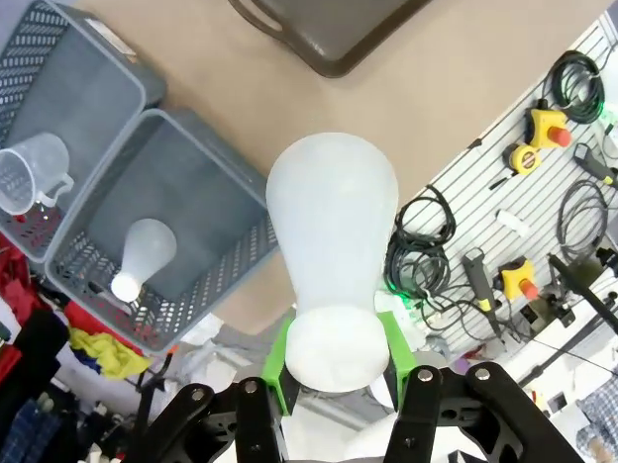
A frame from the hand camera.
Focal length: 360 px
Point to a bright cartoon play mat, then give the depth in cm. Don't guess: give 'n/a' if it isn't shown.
n/a
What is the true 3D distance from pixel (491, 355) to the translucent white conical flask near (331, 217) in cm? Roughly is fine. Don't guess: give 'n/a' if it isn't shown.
98 cm.
